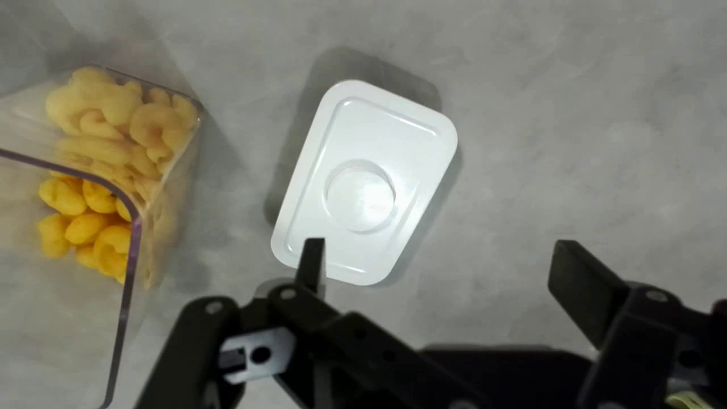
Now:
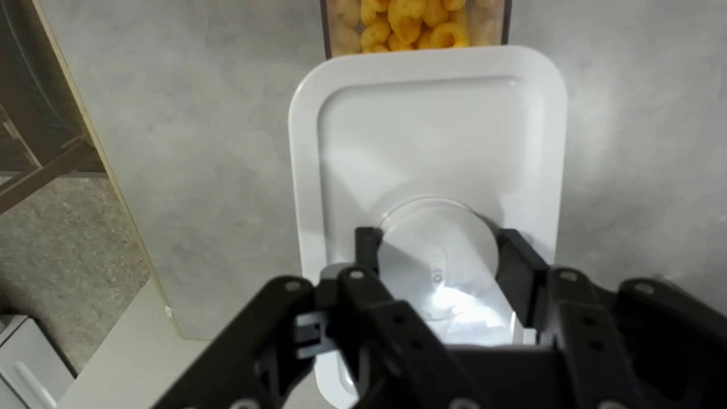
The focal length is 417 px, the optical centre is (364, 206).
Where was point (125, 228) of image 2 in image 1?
out of view
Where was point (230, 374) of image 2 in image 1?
on the gripper
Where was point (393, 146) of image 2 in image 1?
out of view
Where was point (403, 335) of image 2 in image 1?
on the gripper
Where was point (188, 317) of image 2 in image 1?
out of view
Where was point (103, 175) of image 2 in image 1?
out of view
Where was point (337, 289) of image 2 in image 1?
on the gripper
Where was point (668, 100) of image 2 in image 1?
[377, 285]
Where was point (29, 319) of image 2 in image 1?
out of view
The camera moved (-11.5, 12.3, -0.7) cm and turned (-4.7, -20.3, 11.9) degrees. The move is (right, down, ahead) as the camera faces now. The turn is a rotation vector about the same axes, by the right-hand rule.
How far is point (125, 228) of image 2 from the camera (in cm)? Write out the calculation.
In image 1: out of view, so can't triangulate
Depth ≈ 159.4 cm
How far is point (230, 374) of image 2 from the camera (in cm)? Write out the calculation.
In image 1: it moves with the camera, so can't triangulate
Depth ≈ 8.4 cm
